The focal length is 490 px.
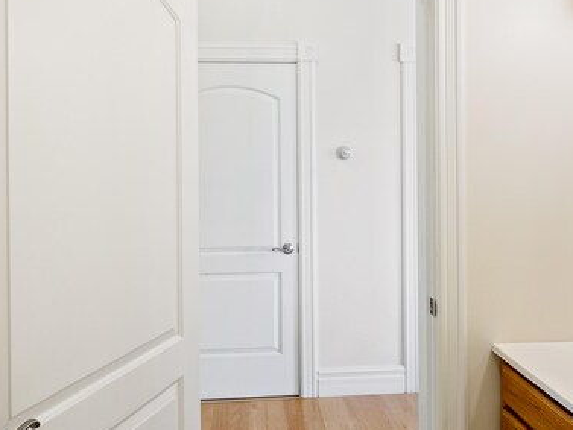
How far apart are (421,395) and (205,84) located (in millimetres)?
2068

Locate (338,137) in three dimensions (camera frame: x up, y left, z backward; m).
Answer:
(0.47, -0.32, -2.96)

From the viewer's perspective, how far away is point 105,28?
103 cm

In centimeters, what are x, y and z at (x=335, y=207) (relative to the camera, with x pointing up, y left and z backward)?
(5, -30, -298)

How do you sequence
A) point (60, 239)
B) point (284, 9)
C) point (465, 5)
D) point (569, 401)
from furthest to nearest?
1. point (284, 9)
2. point (465, 5)
3. point (569, 401)
4. point (60, 239)

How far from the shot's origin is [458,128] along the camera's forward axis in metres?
1.50

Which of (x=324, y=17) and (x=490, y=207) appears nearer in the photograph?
(x=490, y=207)

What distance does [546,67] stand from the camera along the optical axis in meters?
1.53

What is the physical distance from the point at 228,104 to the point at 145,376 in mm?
2011

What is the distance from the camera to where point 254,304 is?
297cm

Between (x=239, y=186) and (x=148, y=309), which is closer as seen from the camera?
(x=148, y=309)

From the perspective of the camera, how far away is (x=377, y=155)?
2.99m

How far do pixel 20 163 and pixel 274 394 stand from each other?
2.49 metres

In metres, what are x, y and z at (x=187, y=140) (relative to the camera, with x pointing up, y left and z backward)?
(0.20, 0.27, -1.32)

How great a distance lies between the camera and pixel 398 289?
3.03 m

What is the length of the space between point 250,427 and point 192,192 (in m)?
1.80

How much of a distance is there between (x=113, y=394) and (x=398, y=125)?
239 cm

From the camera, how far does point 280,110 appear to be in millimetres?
2908

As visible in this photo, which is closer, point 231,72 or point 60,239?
point 60,239

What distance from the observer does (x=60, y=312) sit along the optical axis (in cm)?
94

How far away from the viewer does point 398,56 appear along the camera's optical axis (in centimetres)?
294

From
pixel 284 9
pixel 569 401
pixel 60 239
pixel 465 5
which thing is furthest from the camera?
pixel 284 9

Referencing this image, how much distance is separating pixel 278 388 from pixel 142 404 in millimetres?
1957
